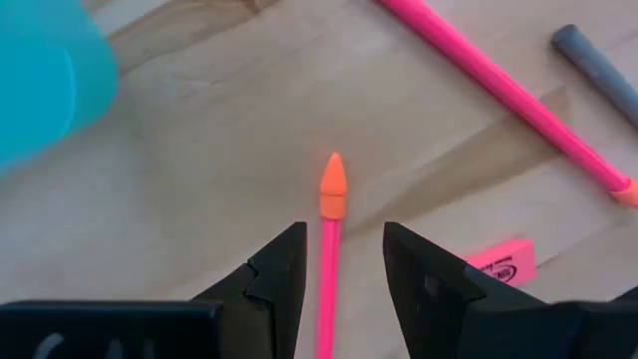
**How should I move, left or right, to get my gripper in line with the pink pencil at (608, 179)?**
right

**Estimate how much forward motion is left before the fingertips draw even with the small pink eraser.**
~0.035m

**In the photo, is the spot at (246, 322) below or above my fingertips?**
below

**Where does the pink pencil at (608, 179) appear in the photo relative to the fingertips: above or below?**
above

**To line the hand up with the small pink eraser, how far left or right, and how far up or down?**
right: 0.078m, down: 0.033m

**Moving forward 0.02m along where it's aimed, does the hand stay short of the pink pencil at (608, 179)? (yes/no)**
yes

